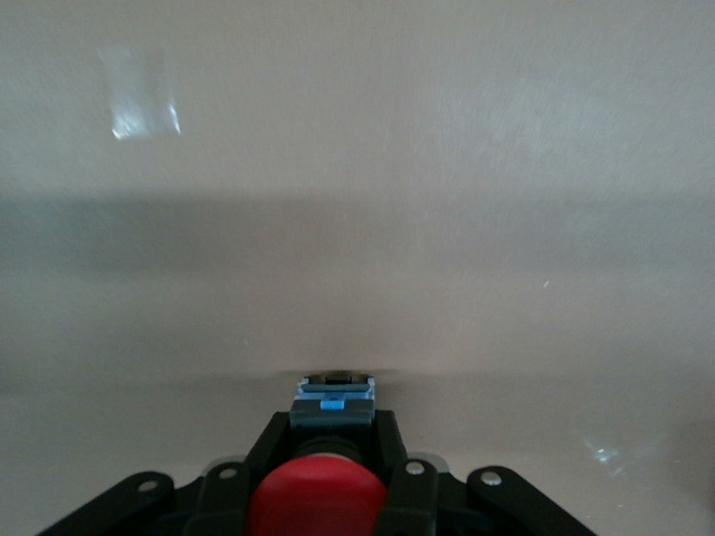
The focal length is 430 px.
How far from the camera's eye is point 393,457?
0.398 ft

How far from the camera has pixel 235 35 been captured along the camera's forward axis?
15.3 centimetres

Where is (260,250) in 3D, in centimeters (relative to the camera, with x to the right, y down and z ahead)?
(-3.9, -0.9, 16.9)

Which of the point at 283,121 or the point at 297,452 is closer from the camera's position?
the point at 297,452

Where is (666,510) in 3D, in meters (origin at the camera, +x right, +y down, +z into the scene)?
(0.145, 0.113, 0.205)

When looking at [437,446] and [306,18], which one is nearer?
[306,18]

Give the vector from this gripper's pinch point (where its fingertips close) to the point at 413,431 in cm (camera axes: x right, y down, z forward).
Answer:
(3.3, 0.7, 2.4)

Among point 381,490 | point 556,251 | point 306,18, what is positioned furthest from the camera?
point 556,251

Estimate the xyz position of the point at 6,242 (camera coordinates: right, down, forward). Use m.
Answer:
(-0.135, -0.011, 0.163)

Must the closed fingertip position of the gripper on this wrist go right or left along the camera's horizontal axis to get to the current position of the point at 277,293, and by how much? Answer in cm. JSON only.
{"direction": "left", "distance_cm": 2.3}

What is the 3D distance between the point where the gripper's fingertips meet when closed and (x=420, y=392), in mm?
43

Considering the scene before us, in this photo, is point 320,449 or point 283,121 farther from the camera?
point 283,121

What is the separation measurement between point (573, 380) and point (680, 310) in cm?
5.4

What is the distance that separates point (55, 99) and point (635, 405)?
0.27 metres

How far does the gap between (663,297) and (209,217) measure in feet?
0.62

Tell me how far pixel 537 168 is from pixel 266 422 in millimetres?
152

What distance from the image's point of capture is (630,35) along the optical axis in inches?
6.34

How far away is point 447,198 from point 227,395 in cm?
12.1

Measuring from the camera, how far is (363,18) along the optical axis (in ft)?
0.51

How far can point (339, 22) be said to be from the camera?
0.15m

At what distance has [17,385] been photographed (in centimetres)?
17.4

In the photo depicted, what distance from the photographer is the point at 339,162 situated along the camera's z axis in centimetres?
16.4

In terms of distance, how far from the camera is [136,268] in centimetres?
16.8

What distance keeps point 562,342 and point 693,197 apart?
7.9cm

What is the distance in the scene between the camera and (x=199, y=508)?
0.10 meters

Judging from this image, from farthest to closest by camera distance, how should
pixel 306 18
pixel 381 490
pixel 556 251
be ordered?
pixel 556 251, pixel 306 18, pixel 381 490

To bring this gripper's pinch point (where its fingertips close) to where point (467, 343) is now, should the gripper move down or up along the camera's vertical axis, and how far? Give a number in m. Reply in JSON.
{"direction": "up", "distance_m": 0.033}
